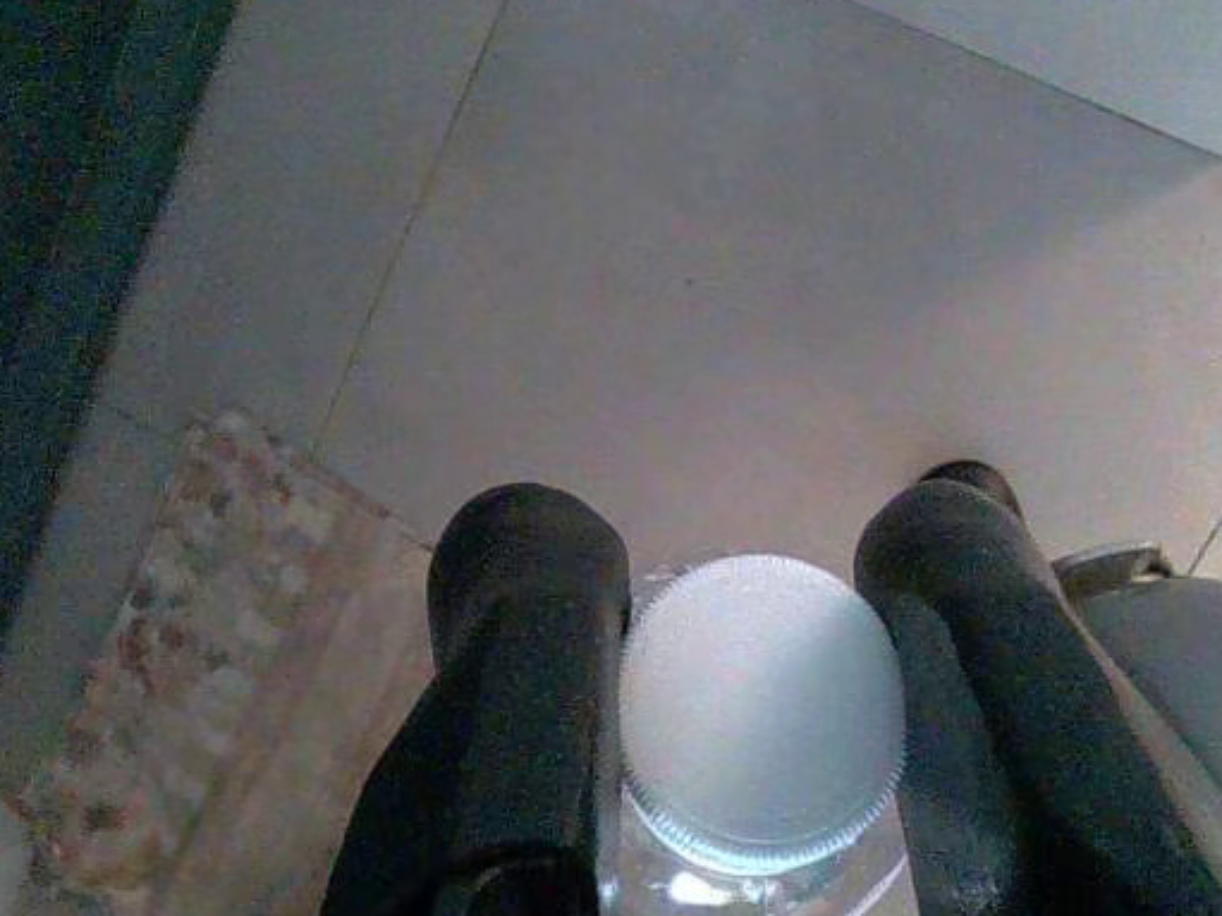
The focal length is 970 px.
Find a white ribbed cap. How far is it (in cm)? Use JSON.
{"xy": [759, 682], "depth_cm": 8.5}
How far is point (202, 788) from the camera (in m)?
0.764
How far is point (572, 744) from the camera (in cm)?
6.5
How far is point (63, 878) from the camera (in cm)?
79.1
